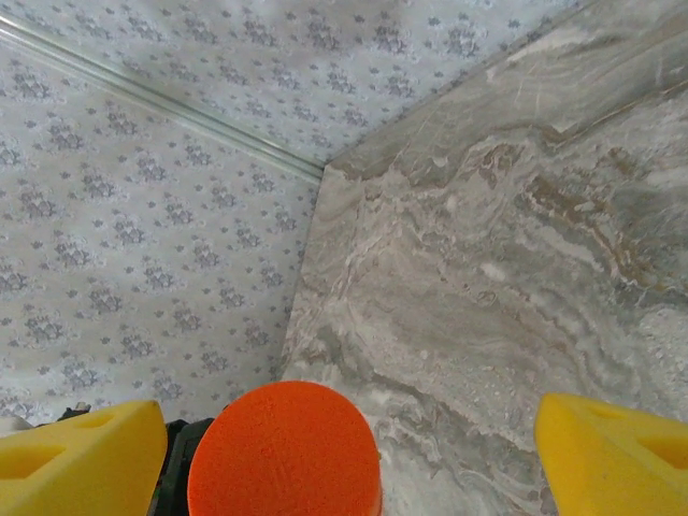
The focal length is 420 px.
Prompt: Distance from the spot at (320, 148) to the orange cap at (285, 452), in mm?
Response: Straight line: 754 mm.

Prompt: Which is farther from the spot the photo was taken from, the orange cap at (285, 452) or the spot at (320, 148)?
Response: The spot at (320, 148) is more distant.

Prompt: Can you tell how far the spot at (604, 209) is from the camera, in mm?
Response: About 325 mm from the camera.

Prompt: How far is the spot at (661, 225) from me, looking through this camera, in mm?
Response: The camera is 287 mm from the spot at (661, 225).

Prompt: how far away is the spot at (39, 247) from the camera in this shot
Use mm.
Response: I'd estimate 625 mm.

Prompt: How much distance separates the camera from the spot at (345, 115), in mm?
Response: About 694 mm from the camera.

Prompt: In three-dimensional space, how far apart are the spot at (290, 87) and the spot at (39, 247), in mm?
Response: 452 mm

